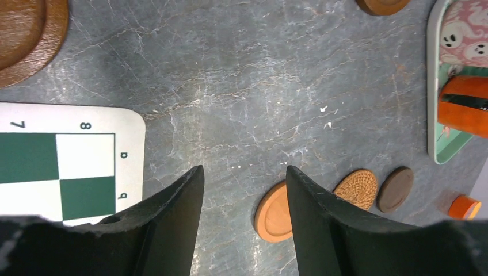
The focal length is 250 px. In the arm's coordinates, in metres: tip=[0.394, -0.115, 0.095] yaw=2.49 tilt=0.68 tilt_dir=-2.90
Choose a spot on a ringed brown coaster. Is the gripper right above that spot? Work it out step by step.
Ringed brown coaster: pixel (33, 18)
Spot straight below the gripper: (199, 127)
Gap right in the image ≈ -0.097 m
Gap up in the image ≈ 0.084 m
Image right, in the arm's axes = (cos(yaw), sin(yaw)) = (cos(2.49), sin(2.49)) = (-0.795, 0.606)
Image up, in the arm's axes = (-sin(yaw), cos(yaw)) = (-0.606, -0.795)
Move = gap right · image right + gap up · image up = -0.097 · (-0.795, 0.606) + 0.084 · (-0.606, -0.795) = (0.026, -0.126) m
New position = tip + move = (0.394, -0.115) + (0.026, -0.126) = (0.420, -0.241) m
Distance to move = √(0.026² + (-0.126)²) = 0.129 m
Lined up (within 0.02 m)? 0.129 ≥ 0.02, so no
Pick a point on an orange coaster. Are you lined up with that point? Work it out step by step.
Orange coaster: pixel (271, 218)
Spot straight below the gripper: (199, 127)
Gap right in the image ≈ 0.082 m
Gap up in the image ≈ -0.129 m
Image right, in the arm's axes = (cos(yaw), sin(yaw)) = (cos(2.49), sin(2.49)) = (-0.795, 0.606)
Image up, in the arm's axes = (-sin(yaw), cos(yaw)) = (-0.606, -0.795)
Move = gap right · image right + gap up · image up = 0.082 · (-0.795, 0.606) + (-0.129) · (-0.606, -0.795) = (0.013, 0.152) m
New position = tip + move = (0.394, -0.115) + (0.013, 0.152) = (0.407, 0.037) m
Distance to move = √(0.013² + 0.152²) = 0.153 m
Lined up (within 0.02 m)? 0.153 ≥ 0.02, so no
